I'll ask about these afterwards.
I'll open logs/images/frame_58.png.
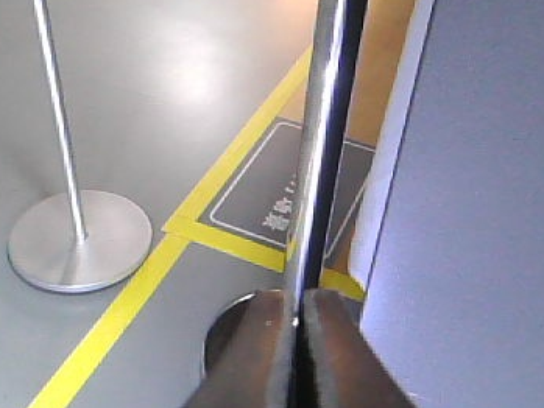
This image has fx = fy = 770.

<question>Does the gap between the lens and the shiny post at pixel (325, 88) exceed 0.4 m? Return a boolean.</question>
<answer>True</answer>
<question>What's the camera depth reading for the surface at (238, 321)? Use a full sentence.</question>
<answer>The surface at (238, 321) lies at roughly 1.38 m from the camera.</answer>
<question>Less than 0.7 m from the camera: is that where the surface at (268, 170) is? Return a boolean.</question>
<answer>False</answer>
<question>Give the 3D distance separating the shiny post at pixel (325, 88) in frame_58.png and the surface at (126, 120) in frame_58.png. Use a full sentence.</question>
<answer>Between the shiny post at pixel (325, 88) in frame_58.png and the surface at (126, 120) in frame_58.png, the distance is 1.02 m.</answer>
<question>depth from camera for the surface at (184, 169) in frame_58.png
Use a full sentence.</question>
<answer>The distance from the camera to the surface at (184, 169) in frame_58.png is 1.76 m.</answer>
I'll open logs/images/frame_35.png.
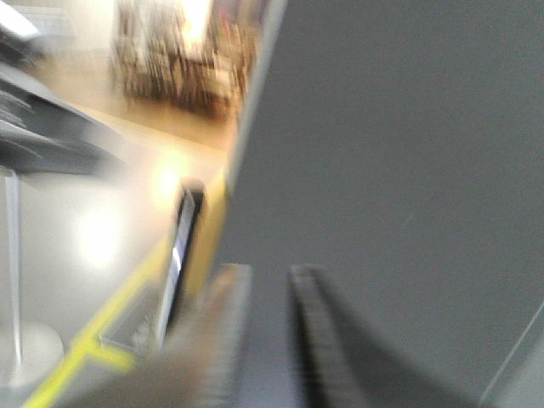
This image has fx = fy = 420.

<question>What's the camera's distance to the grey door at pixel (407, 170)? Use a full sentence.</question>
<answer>Looking through the camera, the grey door at pixel (407, 170) is about 0.50 m away.</answer>
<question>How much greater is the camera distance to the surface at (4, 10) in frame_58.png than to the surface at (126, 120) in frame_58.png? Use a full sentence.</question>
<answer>The surface at (4, 10) in frame_58.png is more remote from the camera than the surface at (126, 120) in frame_58.png by 0.35 m.</answer>
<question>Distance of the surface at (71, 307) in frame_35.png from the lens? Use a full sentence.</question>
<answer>The camera is separated from the surface at (71, 307) in frame_35.png by 1.68 m.</answer>
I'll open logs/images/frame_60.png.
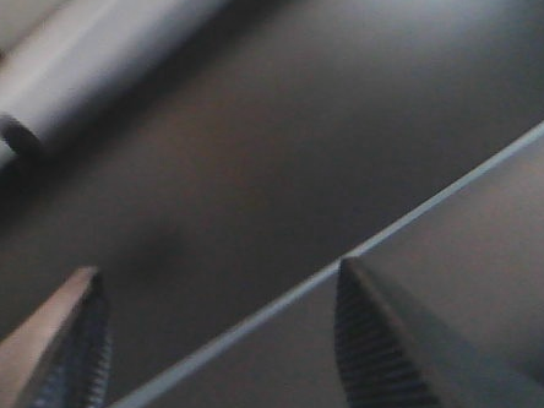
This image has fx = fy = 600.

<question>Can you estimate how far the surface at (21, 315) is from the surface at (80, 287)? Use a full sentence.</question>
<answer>Taking depth into account, the surface at (80, 287) and the surface at (21, 315) are 0.74 m apart.</answer>
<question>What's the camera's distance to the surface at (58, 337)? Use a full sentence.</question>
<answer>Along the camera's viewing axis, the surface at (58, 337) is 0.09 m out.</answer>
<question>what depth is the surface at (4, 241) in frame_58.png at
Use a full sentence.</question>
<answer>Judging by eye, the surface at (4, 241) in frame_58.png is 1.56 m from the camera.</answer>
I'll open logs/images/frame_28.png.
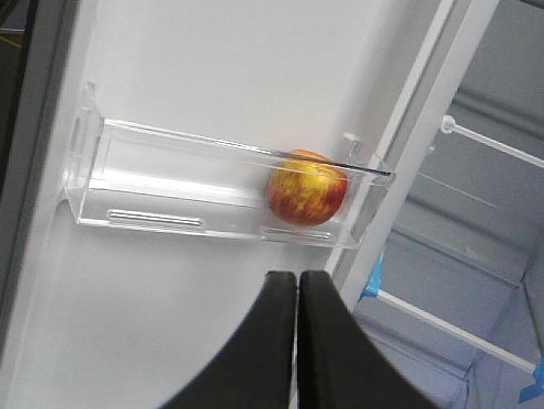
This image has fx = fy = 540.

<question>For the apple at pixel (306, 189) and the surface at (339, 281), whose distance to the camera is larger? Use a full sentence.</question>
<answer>Given the apple at pixel (306, 189) and the surface at (339, 281), the farther one from the lens is the surface at (339, 281).</answer>
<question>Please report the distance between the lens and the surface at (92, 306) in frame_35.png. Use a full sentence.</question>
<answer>The camera is separated from the surface at (92, 306) in frame_35.png by 1.71 m.</answer>
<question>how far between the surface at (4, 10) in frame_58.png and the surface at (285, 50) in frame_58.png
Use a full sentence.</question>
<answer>The distance separating the surface at (4, 10) in frame_58.png and the surface at (285, 50) in frame_58.png is roughly 0.83 m.</answer>
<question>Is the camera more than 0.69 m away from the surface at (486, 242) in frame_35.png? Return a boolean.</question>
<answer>False</answer>
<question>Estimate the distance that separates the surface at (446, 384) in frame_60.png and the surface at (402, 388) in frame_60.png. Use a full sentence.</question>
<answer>Between the surface at (446, 384) in frame_60.png and the surface at (402, 388) in frame_60.png, the distance is 0.01 m.</answer>
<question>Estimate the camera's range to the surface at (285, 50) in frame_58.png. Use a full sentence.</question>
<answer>Relative to the camera, the surface at (285, 50) in frame_58.png sits at a depth of 2.17 m.</answer>
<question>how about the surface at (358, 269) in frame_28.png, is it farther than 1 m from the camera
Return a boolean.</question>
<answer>False</answer>
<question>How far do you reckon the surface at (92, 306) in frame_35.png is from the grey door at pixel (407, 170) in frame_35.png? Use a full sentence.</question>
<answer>The distance of the surface at (92, 306) in frame_35.png from the grey door at pixel (407, 170) in frame_35.png is about 1.57 m.</answer>
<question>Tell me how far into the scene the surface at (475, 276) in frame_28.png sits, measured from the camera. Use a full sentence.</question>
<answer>Relative to the camera, the surface at (475, 276) in frame_28.png sits at a depth of 1.21 m.</answer>
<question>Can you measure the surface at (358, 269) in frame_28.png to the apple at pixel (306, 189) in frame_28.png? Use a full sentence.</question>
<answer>Going straight from the surface at (358, 269) in frame_28.png to the apple at pixel (306, 189) in frame_28.png covers 0.16 m.</answer>
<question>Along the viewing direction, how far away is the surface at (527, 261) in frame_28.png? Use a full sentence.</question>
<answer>In camera coordinates, the surface at (527, 261) in frame_28.png has a depth of 1.15 m.</answer>
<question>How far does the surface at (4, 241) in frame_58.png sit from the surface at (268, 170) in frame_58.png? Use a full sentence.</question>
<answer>As the crow flies, the surface at (268, 170) in frame_58.png to the surface at (4, 241) in frame_58.png is 0.58 m.</answer>
